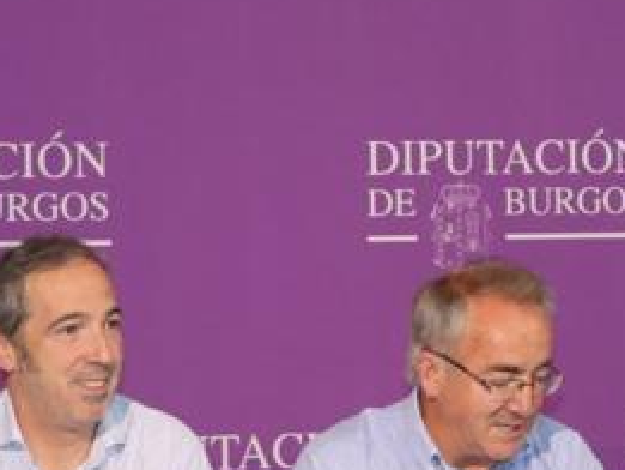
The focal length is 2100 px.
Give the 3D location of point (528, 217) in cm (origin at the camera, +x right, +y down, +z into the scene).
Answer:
(49, -4, 483)

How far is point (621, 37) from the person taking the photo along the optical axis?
490cm

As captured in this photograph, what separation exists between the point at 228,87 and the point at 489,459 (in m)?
1.24

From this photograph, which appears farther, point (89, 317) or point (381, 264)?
point (381, 264)

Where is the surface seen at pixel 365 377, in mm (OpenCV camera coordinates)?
(119, 321, 4721)

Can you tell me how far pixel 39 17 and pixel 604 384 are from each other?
60.1 inches

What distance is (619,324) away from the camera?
4839 mm

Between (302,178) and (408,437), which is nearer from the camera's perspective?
(408,437)

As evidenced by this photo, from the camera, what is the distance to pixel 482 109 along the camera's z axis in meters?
4.83

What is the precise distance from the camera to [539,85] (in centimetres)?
486

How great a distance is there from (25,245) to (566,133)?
156 centimetres

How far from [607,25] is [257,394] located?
1.18 meters

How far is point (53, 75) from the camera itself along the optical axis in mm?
4627

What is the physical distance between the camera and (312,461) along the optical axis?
387 centimetres

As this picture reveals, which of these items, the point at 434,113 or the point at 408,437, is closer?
the point at 408,437

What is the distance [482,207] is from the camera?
15.8 ft

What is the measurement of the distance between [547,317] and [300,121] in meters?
1.12

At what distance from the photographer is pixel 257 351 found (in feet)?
15.4

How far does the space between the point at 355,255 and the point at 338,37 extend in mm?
494

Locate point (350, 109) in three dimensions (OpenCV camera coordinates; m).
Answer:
(0.09, -0.28, 4.75)

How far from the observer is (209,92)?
4701 mm
